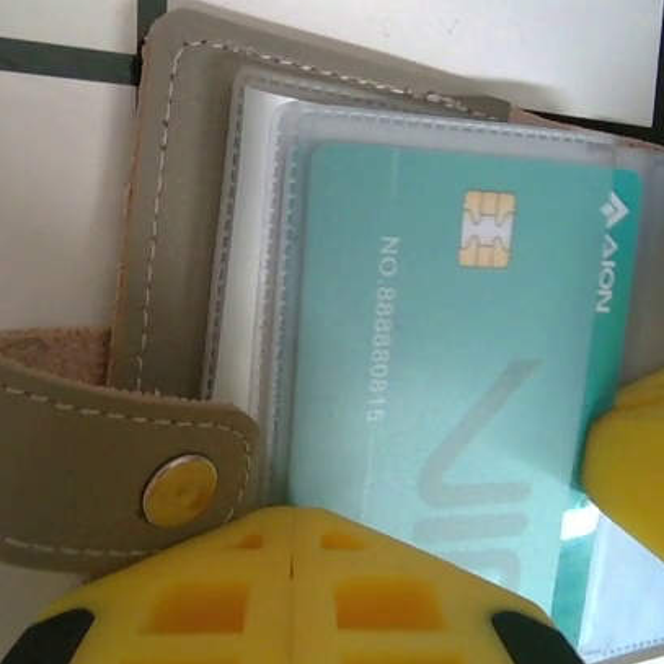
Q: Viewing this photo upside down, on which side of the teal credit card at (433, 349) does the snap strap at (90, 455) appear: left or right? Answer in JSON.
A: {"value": "right"}
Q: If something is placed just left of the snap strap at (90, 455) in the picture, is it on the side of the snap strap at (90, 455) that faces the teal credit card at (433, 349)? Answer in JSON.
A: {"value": "no"}
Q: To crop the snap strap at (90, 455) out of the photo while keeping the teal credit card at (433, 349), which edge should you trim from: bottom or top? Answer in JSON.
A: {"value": "bottom"}
